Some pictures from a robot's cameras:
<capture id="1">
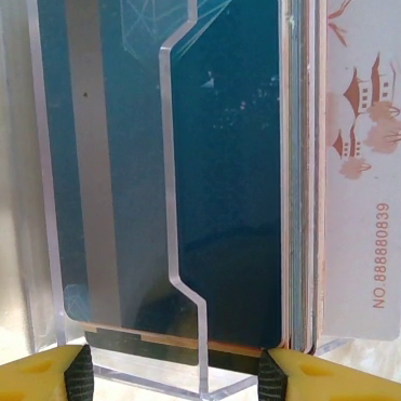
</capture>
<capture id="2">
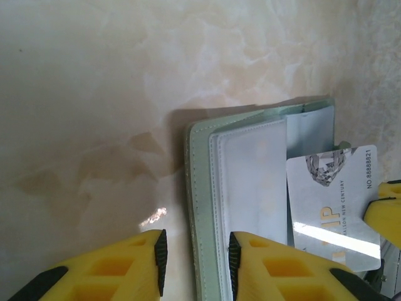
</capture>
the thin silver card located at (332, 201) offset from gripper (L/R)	right: 8.4 cm
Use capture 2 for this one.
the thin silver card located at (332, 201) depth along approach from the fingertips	5.6 cm
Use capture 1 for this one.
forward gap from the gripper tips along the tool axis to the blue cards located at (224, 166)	0.9 cm
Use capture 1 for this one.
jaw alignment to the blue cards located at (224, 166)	right: 0.9 cm, up: 4.4 cm
